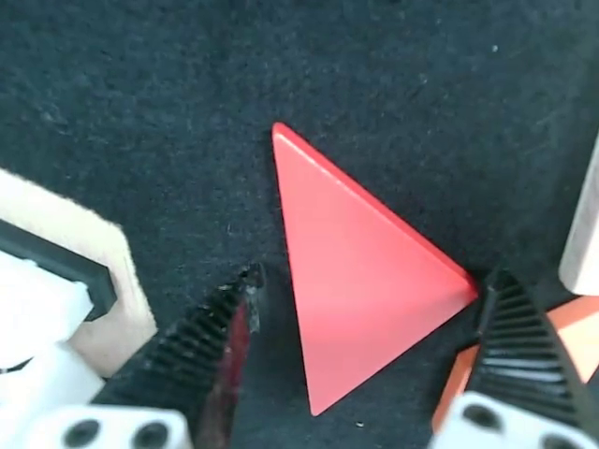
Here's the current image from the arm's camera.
(1) how far away is the red triangle at (359, 281) from the camera in this shot
Solution: 117 mm
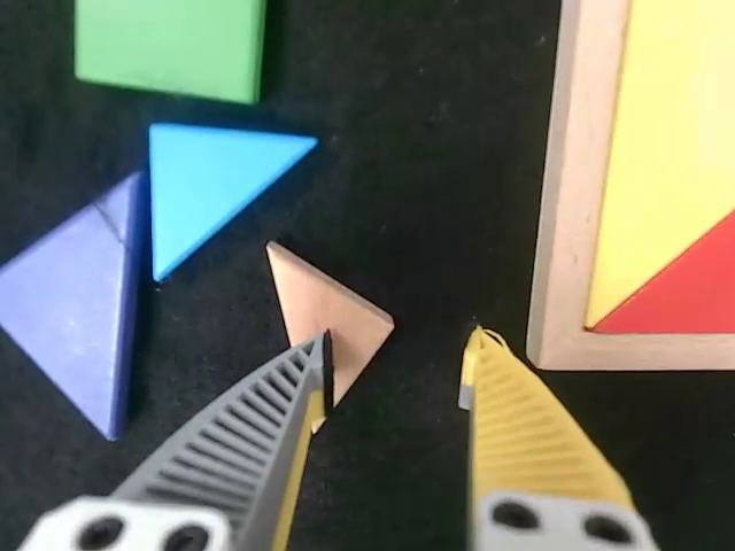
(2) how far away is the small tan wooden triangle at (327, 316) from the camera in this shot
Solution: 120 mm
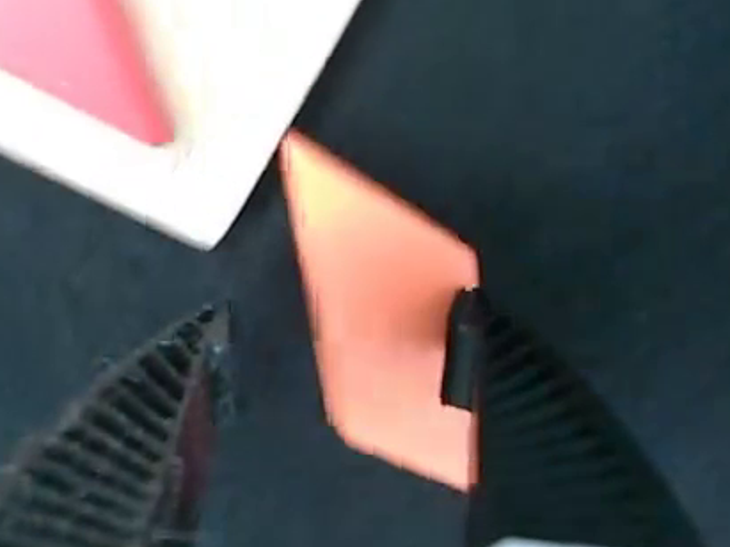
(3) how far away is point (198, 398) from the camera in this shot
Solution: 109 mm
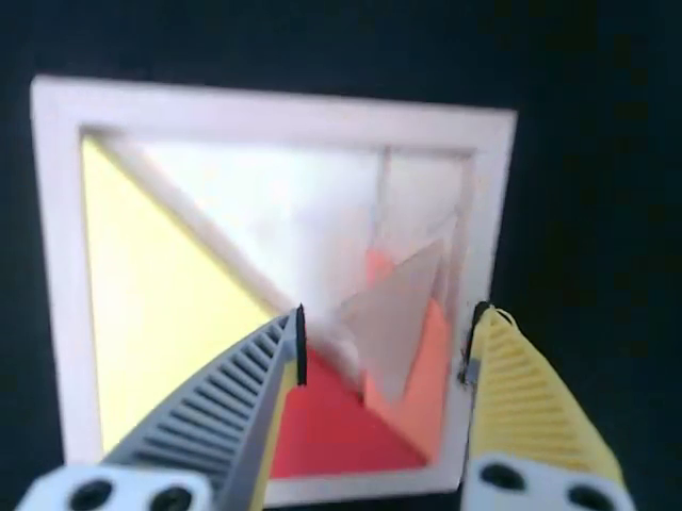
(4) how far away is point (230, 429) from the camera in this shot
Solution: 85 mm
